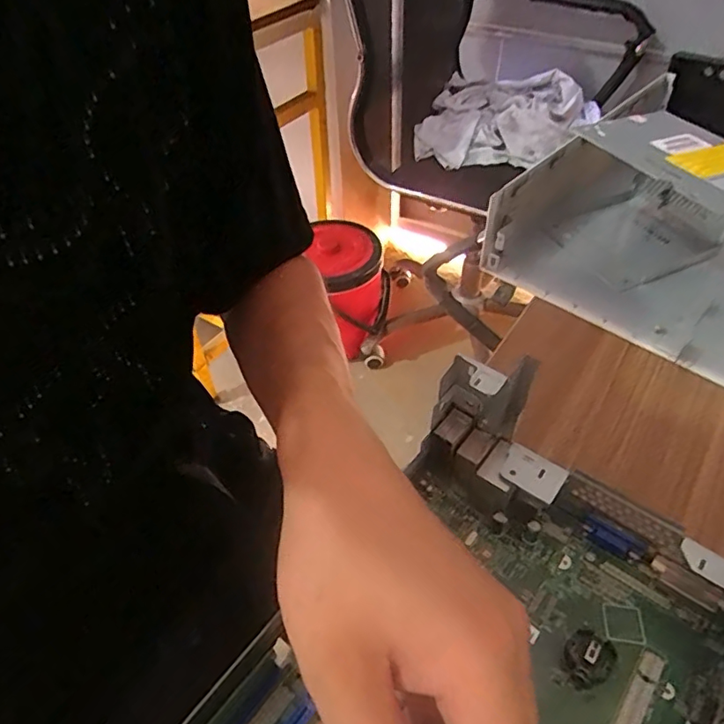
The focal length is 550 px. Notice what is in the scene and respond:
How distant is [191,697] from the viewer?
1.192 feet

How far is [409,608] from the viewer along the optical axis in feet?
0.529

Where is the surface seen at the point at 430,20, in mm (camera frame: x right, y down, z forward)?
(139, -694, 1121)

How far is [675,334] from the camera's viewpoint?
40.1 cm

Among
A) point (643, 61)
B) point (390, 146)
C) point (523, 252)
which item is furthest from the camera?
point (390, 146)

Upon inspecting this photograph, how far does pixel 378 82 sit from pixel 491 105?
0.410 metres

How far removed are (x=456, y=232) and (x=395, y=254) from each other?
173 millimetres

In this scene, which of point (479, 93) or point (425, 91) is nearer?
point (479, 93)

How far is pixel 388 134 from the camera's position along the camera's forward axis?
138.2 centimetres

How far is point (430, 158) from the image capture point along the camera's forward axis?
992mm

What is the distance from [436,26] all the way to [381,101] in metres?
0.245

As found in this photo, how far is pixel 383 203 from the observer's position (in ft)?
5.068

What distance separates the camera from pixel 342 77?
1.142 meters

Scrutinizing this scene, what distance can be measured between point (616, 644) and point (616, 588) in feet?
0.090

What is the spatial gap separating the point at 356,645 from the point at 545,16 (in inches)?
44.28

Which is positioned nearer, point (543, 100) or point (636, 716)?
point (636, 716)

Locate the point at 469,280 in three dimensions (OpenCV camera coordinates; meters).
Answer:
(0.246, -0.186, 1.259)

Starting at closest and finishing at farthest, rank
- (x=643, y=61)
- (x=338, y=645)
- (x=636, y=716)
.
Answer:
(x=338, y=645) → (x=636, y=716) → (x=643, y=61)

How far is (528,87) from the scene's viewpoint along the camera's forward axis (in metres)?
1.038

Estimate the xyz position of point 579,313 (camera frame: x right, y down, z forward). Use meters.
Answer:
(0.166, -0.037, 0.421)

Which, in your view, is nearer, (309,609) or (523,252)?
(309,609)

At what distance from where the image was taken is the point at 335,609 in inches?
6.56

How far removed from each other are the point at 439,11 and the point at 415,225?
0.537 m
